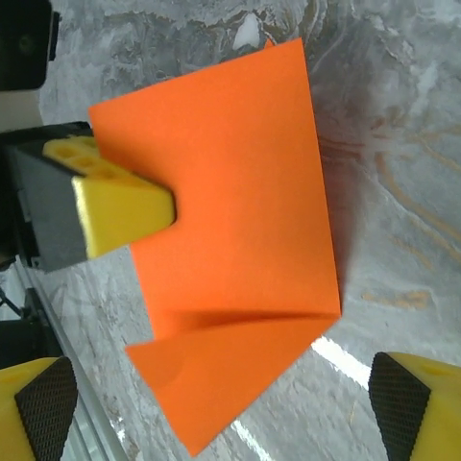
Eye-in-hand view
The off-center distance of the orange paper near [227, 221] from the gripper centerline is 0.1 inches to the right.
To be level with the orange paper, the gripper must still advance 2.6 inches.
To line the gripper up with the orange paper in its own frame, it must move 0.5 inches up.
